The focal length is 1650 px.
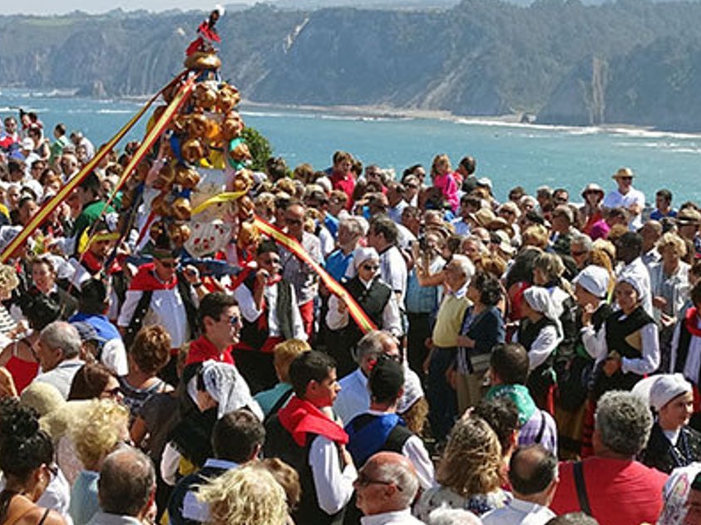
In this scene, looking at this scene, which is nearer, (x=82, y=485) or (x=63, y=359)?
(x=82, y=485)

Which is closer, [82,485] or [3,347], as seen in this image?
[82,485]

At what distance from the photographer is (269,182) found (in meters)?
15.6

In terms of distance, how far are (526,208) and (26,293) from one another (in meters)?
5.62

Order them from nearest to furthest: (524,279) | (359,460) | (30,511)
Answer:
(30,511) → (359,460) → (524,279)

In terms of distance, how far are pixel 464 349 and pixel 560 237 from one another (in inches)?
129

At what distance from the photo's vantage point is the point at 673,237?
11444 millimetres

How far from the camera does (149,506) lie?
17.5 ft

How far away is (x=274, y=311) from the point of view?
35.0ft

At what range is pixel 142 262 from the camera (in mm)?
10540

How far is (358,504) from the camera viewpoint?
5.65 metres

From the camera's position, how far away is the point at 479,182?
15434 millimetres

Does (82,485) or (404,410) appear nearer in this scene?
(82,485)

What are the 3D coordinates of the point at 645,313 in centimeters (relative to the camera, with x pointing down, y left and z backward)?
(28, -165, -935)

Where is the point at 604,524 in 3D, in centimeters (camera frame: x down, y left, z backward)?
(95, -92, -607)

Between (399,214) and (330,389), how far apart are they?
7.74m

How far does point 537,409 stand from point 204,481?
2.19m

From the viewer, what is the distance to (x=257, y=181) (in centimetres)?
1442

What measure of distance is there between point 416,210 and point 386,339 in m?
6.72

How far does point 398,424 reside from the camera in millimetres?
6891

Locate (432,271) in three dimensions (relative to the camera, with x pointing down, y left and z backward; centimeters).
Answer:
(6, -56, -1131)

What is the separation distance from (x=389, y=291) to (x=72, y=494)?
5.13 m

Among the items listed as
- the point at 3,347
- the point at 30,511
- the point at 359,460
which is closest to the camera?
the point at 30,511
